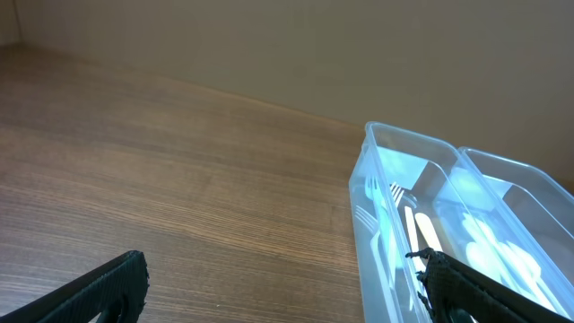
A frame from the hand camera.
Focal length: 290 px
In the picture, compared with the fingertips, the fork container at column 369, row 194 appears higher.
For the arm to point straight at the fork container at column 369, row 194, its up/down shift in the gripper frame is 10.3 cm down.
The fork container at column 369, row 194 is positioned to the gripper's right.
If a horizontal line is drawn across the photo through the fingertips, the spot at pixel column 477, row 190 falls above it.
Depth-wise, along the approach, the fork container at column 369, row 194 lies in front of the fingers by 20.7 cm.
